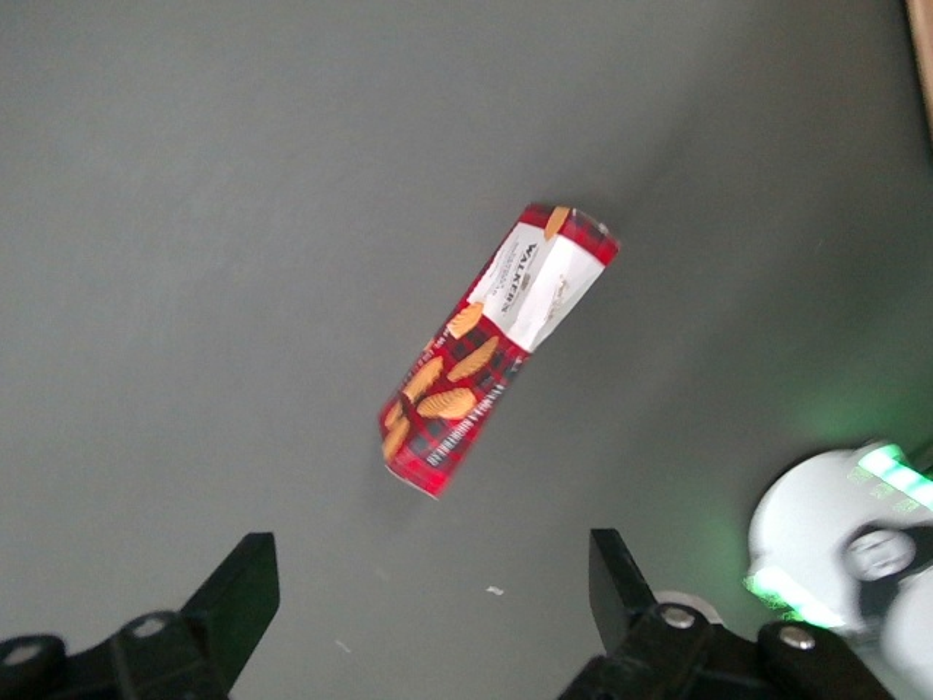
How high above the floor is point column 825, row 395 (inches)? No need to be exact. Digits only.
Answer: 0
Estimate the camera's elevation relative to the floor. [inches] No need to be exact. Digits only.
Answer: 17
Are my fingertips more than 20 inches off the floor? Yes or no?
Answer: No
